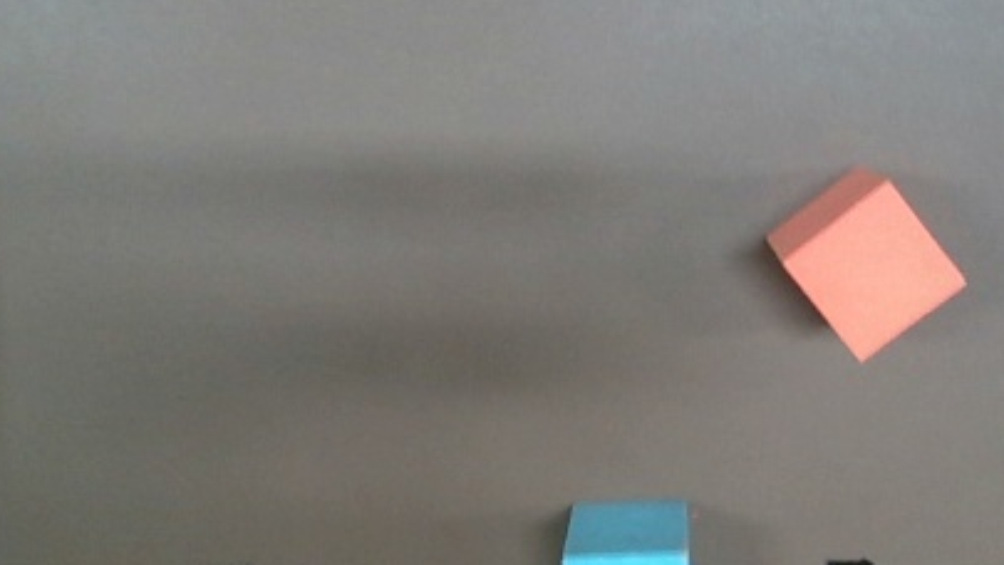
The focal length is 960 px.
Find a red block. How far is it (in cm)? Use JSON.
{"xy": [858, 249], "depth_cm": 42.5}
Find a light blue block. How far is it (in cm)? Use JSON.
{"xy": [628, 546], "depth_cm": 47.4}
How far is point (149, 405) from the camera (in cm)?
52.2
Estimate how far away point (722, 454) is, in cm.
51.1
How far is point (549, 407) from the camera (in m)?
0.511
